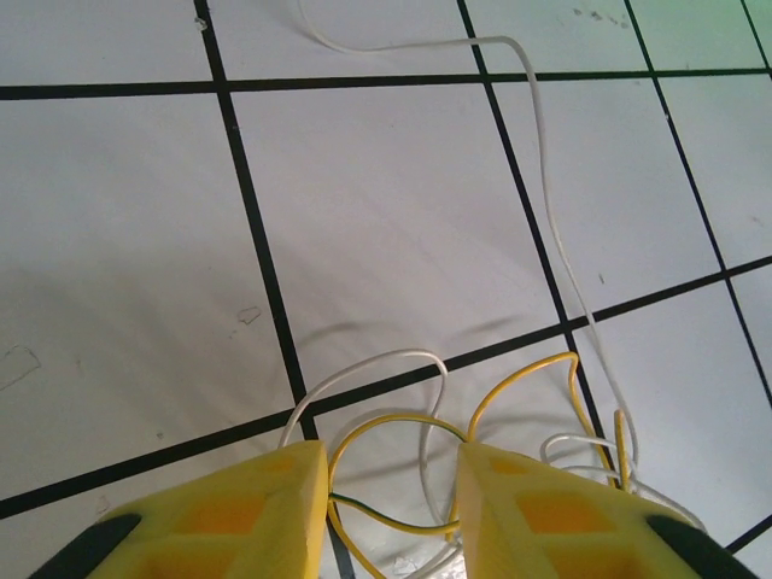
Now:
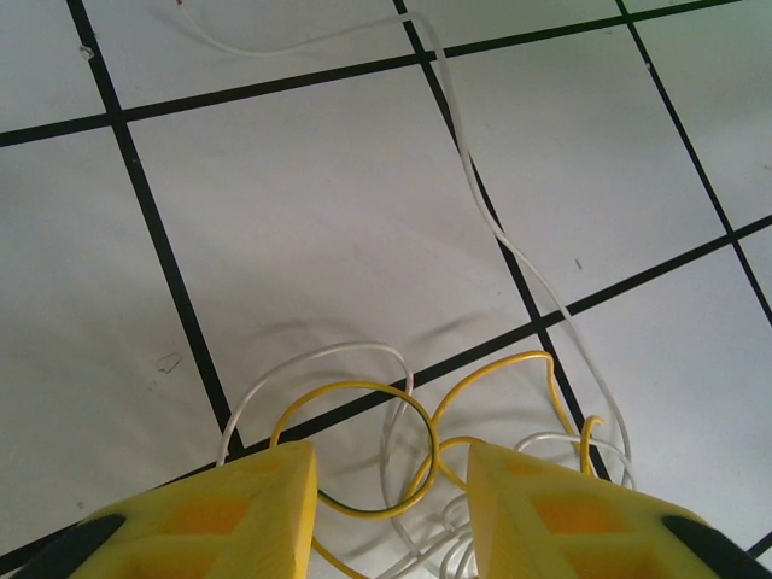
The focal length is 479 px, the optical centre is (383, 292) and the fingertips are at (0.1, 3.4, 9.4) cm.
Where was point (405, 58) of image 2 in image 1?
[471, 76]
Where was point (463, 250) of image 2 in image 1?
[508, 252]
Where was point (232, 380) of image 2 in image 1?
[304, 340]
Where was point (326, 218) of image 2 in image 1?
[393, 208]
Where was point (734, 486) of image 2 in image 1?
[717, 491]
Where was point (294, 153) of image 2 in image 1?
[372, 145]
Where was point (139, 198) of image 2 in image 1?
[235, 161]
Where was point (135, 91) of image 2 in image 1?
[240, 65]
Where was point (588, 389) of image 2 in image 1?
[603, 390]
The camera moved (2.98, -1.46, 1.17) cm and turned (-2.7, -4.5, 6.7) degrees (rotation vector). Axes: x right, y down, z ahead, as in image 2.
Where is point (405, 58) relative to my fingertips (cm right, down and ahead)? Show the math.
In image 1: (471, 76)
Lens distortion: small
Without the rotation = (471, 76) rotated by (2.7, 4.5, -6.7) degrees = (485, 33)
Parallax in x = 485 − 405 = 80 px
Pixels from centre = 485 − 383 = 102 px
Depth = (focal length × move right − pixels from centre × move ahead) ÷ parallax = (479 × 2.98 − 102 × 1.17) ÷ 80 = (1427.42 − 119.34) ÷ 80 = 1308.08 ÷ 80 = 16.4 cm
Right of the camera = (x − centre x) × depth ÷ focal length = (405 − 383) × 16.4 ÷ 479 = 0.8 cm
Down from the camera = (y − centre y) × depth ÷ focal length = (58 − 292) × 16.4 ÷ 479 = -8.0 cm
From the fingertips = (right, down, depth) − fingertips = (0.8, -8.0, 16.4) − (0.1, 3.4, 9.4) = (0.7, -11.4, 7.0) cm
Between the fingers? no
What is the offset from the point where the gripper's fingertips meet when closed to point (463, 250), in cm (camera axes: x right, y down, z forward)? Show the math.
In image 1: (508, 252)
Lens distortion: small
Without the rotation = (508, 252) rotated by (2.7, 4.5, -6.7) degrees = (543, 211)
Parallax in x = 543 − 463 = 80 px
Pixels from centre = 543 − 383 = 160 px
Depth = (focal length × move right − pixels from centre × move ahead) ÷ parallax = (479 × 2.98 − 160 × 1.17) ÷ 80 = (1427.42 − 187.2) ÷ 80 = 1240.22 ÷ 80 = 15.5 cm
Right of the camera = (x − centre x) × depth ÷ focal length = (463 − 383) × 15.5 ÷ 479 = 2.6 cm
Down from the camera = (y − centre y) × depth ÷ focal length = (250 − 292) × 15.5 ÷ 479 = -1.4 cm
From the fingertips = (right, down, depth) − fingertips = (2.6, -1.4, 15.5) − (0.1, 3.4, 9.4) = (2.5, -4.8, 6.1) cm
Between the fingers? no
